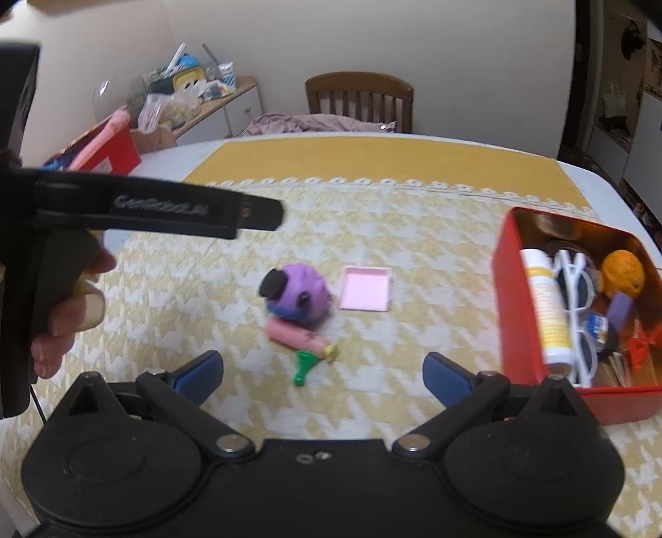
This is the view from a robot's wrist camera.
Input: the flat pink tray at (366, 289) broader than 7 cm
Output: no
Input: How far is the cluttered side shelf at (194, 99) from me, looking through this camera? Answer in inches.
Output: approximately 30.7 in
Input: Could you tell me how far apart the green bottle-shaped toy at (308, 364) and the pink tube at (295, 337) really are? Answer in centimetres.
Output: approximately 2.3 cm
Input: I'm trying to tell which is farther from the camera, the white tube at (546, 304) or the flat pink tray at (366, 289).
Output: the flat pink tray
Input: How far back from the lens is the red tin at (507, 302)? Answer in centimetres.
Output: approximately 21.9 cm
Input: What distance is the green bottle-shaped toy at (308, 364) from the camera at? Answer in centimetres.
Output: approximately 22.7 cm
